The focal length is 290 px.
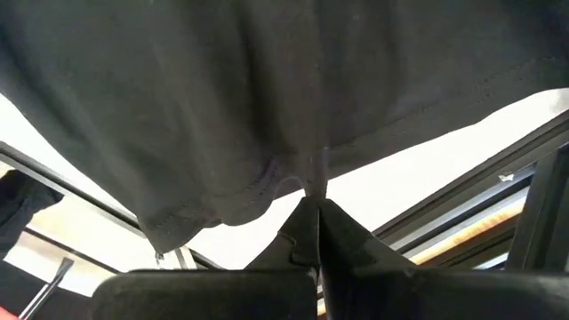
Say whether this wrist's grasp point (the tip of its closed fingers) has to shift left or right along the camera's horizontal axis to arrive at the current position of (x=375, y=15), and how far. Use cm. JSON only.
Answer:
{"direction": "right", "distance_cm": 2.9}

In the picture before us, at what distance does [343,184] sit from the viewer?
18.1 centimetres

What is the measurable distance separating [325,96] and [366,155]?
4.1 cm

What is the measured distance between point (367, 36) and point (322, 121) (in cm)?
4.4

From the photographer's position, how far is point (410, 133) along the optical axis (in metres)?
0.153

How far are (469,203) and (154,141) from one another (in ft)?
0.606

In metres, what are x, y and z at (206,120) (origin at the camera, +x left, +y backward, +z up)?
(0.040, -0.145, 0.021)

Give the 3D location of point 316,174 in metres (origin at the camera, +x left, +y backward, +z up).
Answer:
(-0.017, -0.157, -0.007)

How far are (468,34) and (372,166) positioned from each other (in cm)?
8.1

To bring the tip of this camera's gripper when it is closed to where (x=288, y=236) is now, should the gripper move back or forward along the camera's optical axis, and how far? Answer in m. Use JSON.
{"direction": "back", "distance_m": 0.037}

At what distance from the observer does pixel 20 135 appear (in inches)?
6.73

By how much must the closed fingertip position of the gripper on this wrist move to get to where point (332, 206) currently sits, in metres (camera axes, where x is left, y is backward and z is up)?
(-0.005, 0.015, 0.004)

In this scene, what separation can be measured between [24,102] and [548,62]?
0.251 metres

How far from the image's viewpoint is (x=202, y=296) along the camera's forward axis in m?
0.035

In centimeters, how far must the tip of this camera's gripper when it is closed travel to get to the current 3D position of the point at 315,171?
5.0

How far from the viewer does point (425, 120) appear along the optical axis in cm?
14.9

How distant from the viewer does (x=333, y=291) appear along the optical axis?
7.7cm

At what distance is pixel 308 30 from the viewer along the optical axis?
4.99 inches

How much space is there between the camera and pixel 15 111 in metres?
0.162

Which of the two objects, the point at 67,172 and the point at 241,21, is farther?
the point at 67,172

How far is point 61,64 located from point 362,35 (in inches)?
5.58

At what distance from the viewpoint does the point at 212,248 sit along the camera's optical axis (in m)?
0.222

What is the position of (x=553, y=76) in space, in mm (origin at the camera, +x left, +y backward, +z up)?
(-125, -133, 40)

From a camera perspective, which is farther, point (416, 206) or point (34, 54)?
point (416, 206)
